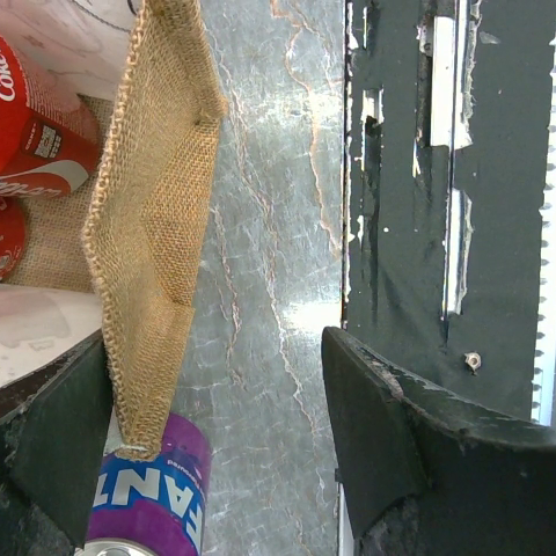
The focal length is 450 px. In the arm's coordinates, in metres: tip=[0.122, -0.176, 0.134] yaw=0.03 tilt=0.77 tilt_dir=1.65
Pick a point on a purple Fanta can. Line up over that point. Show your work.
Purple Fanta can: pixel (147, 504)
Going straight down, the gripper lands at: (232, 287)
Error right in the image ≈ -0.032 m
Error up in the image ≈ -0.078 m
Image right, in the arm's axes = (cos(yaw), sin(yaw)) = (cos(0.03), sin(0.03)) = (1.000, 0.030)
Image up, in the arm's axes = (-sin(yaw), cos(yaw)) = (-0.030, 1.000)
Move = error right × image right + error up × image up = -0.032 × (1.000, 0.030) + (-0.078) × (-0.030, 1.000) = (-0.030, -0.079) m
Target = tip + move = (0.122, -0.176) + (-0.030, -0.079) = (0.092, -0.255) m
Distance to move = √((-0.030)² + (-0.079)²) = 0.085 m
Lined up before the move (within 0.02 m)? 0.085 ≥ 0.02, so no
